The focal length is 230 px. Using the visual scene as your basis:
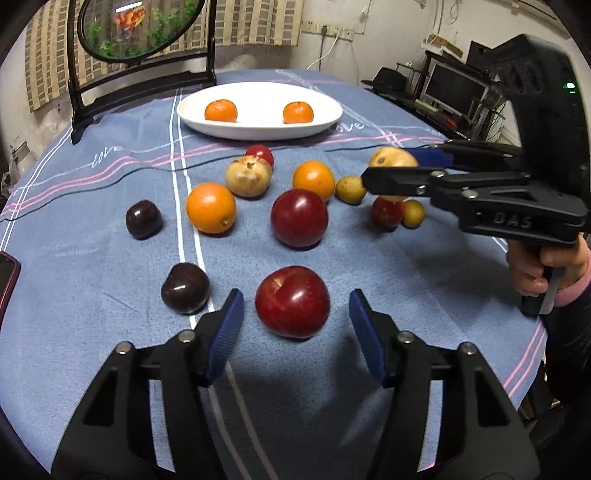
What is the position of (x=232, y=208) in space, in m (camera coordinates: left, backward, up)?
(0.045, -0.158, 0.019)

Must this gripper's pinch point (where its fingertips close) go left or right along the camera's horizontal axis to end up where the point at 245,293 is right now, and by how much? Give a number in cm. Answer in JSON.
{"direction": "left", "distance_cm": 3.1}

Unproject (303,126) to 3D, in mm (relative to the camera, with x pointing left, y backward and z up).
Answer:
(-9, -238, 122)

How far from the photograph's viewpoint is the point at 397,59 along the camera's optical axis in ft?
3.567

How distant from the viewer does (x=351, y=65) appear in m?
1.091

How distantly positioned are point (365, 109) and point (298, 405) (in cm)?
48.1

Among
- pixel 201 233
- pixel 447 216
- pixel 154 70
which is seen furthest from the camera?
pixel 154 70

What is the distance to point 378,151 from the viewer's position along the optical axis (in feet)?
0.475

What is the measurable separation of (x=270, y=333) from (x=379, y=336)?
0.224 ft

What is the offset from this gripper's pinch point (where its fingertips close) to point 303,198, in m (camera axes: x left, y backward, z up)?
(-0.005, -0.019, 0.059)

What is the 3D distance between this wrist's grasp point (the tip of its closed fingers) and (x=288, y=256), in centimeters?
3.5

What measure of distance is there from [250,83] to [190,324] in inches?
17.19

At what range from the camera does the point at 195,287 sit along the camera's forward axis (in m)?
0.116

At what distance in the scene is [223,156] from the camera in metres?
0.234

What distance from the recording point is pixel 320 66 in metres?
1.033

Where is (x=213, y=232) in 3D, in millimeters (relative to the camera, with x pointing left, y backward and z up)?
(60, -158, 1)

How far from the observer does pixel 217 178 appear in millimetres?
212

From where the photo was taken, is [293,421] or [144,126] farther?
[144,126]

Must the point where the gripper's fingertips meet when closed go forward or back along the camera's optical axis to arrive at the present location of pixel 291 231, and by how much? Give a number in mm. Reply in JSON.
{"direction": "forward", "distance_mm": 20}

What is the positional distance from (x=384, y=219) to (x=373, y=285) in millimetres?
60

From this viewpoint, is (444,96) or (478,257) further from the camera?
(444,96)

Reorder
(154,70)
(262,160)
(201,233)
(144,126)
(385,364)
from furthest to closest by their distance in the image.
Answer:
(154,70) > (144,126) > (262,160) > (201,233) > (385,364)

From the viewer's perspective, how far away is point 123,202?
0.573ft

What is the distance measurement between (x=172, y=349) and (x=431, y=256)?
19.9cm

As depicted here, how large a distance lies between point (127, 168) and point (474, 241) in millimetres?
399

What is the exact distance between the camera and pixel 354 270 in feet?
0.512

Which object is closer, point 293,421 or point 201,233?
point 293,421
